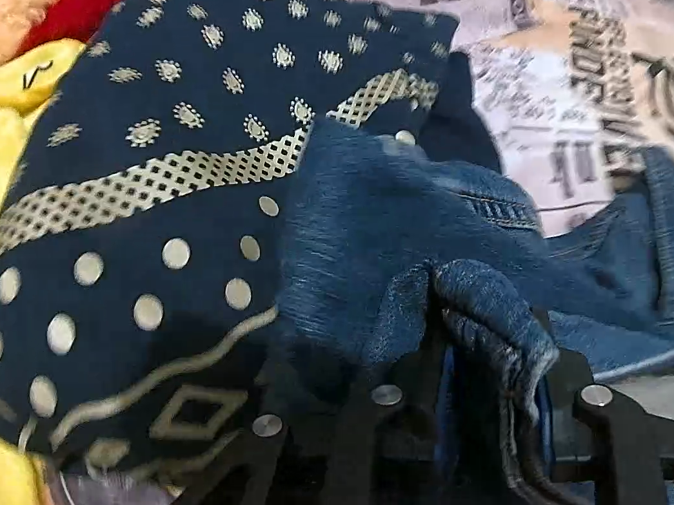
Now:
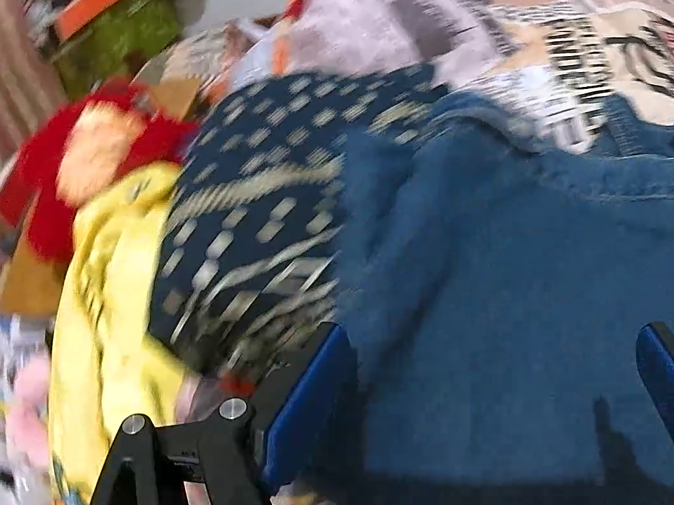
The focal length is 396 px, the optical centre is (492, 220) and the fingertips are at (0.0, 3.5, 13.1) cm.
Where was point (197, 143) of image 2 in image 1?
[92, 49]
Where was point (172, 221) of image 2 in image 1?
out of view
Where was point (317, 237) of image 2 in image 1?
[223, 340]
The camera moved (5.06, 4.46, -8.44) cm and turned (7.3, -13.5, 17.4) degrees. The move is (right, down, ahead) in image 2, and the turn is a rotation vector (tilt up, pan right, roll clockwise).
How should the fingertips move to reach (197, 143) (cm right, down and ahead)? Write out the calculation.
Match in image 1: (92, 49)
Lens distortion: too large to triangulate
Depth by eye ~ 20.0 cm
Right of the camera ~ -19.1 cm
Down from the camera ~ -4.9 cm
From the fingertips = (right, down, depth) - fingertips = (-19.1, -4.9, 20.0) - (0.0, 3.5, 13.1) = (-19.1, -8.4, 6.9) cm
Between the fingers? no
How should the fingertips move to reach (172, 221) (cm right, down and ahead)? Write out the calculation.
Match in image 1: out of view, so can't triangulate
Depth by eye ~ 14.5 cm
Right of the camera ~ -15.5 cm
Down from the camera ~ 0.1 cm
From the fingertips = (right, down, depth) - fingertips = (-15.5, 0.1, 14.5) - (0.0, 3.5, 13.1) = (-15.5, -3.4, 1.4) cm
Between the fingers? no
